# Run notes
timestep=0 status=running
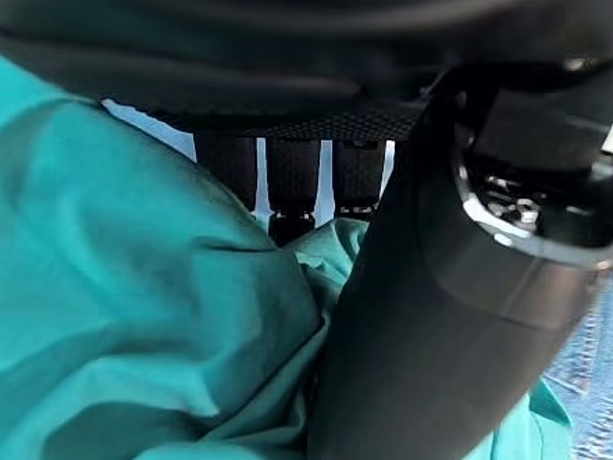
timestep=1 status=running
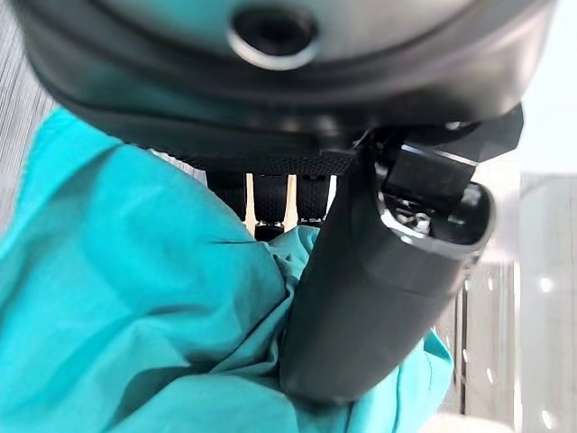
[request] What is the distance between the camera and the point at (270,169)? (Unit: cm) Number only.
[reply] 8.8
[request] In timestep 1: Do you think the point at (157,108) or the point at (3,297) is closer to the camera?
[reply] point at (157,108)
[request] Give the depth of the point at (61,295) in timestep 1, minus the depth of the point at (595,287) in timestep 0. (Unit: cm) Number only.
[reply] 3.3
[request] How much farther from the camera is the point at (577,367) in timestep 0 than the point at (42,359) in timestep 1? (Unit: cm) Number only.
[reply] 26.3
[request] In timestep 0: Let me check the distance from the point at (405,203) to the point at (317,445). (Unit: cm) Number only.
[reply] 5.5
